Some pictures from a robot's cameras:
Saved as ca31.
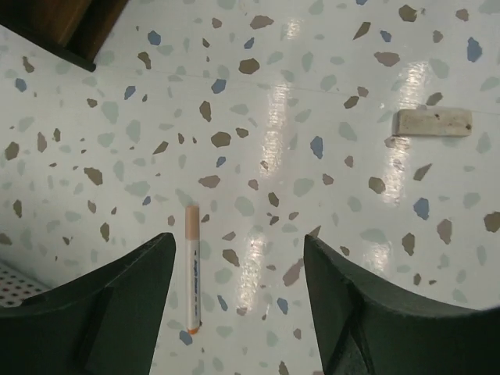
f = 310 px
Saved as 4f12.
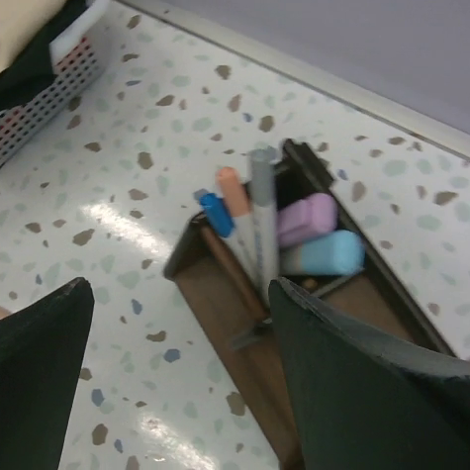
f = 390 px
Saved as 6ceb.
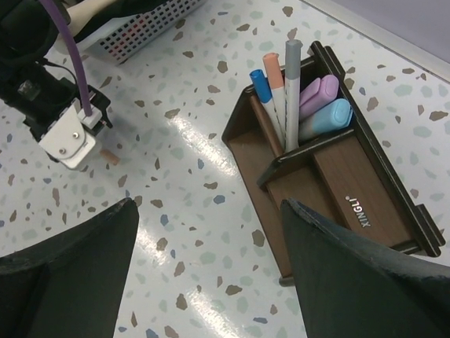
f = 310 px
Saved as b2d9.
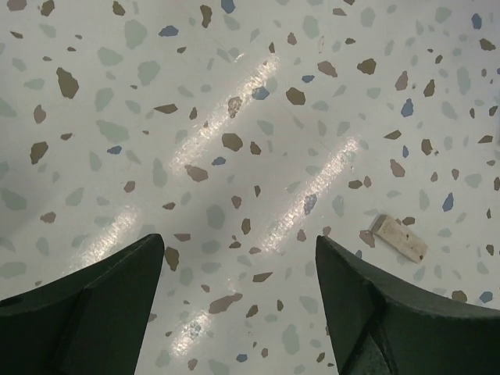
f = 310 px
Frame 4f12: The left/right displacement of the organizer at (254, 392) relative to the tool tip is 57mm right.
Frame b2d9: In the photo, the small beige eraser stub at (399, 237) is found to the right of the gripper.
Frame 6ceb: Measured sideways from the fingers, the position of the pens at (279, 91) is 64mm right.
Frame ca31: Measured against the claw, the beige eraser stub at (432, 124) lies right.
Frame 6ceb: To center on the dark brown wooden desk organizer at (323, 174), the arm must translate right.
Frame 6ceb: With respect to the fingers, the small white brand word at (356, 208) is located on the right.
